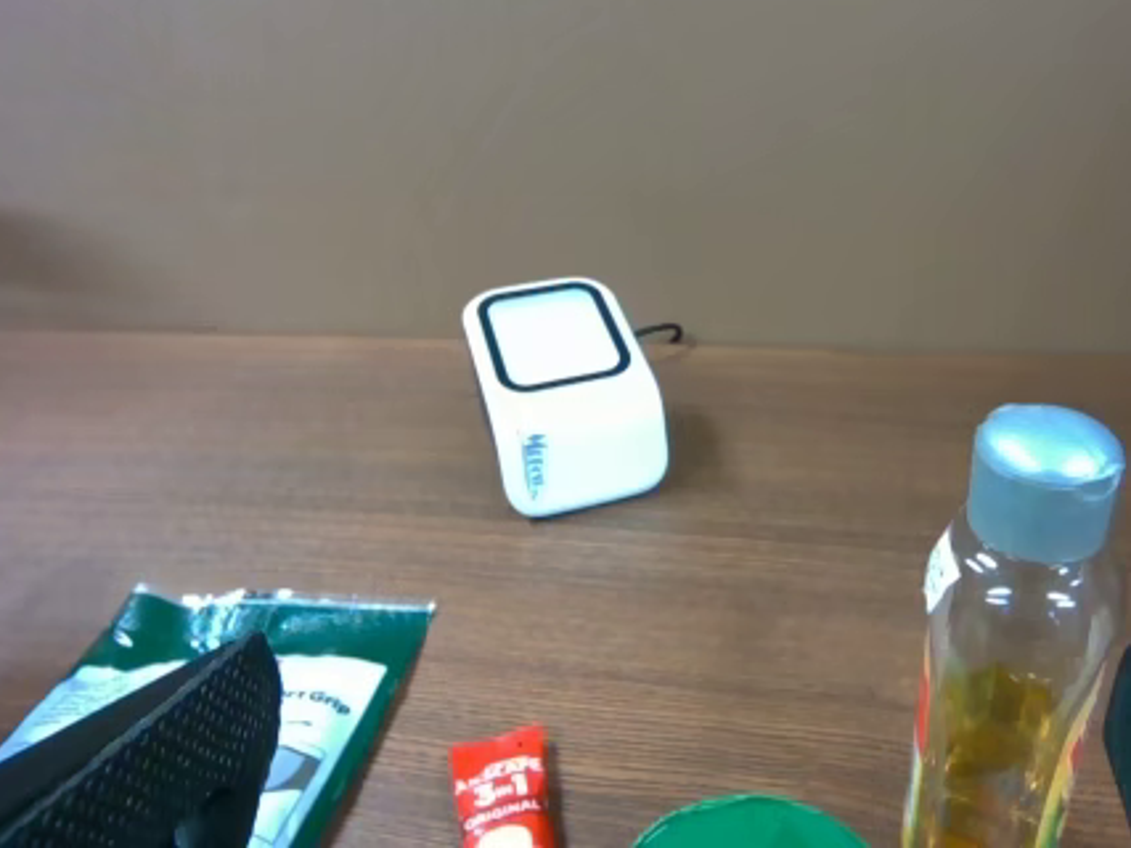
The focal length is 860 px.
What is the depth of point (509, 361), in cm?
45.6
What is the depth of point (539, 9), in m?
0.557
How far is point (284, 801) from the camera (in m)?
0.278
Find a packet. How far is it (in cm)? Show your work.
Position in the image: (499, 769)
Opposite edges: (456, 797), (546, 786)
Apparent span = √((546 - 456)² + (797 - 786)²) = 91 px
Real span ≈ 3.0 cm
Distance = focal length × real span / apparent span = 860 × 3.0 / 91 = 28.4 cm
